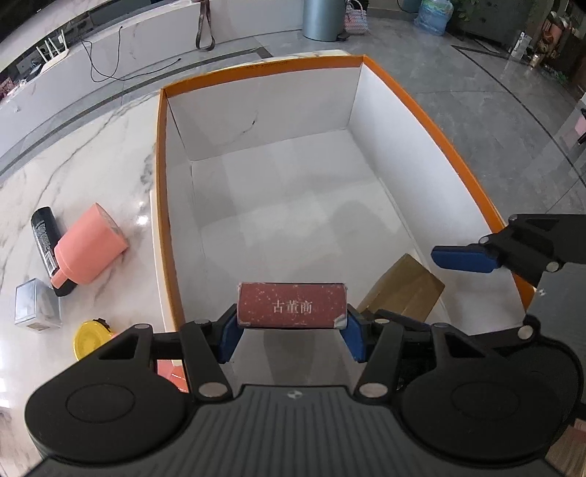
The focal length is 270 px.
Question: Which is nearer to bumping into the top border of the picture: the yellow lid or the pink cup?
Answer: the pink cup

Question: Plotting raw top-origin pixel (x, y) centers on a standard y-up chart, which point sits nearer the chart's top, the yellow lid or the pink cup?
Answer: the yellow lid

Question: Gust hitting the yellow lid on its outward-facing side: would it move right or left in the photo?
Answer: right

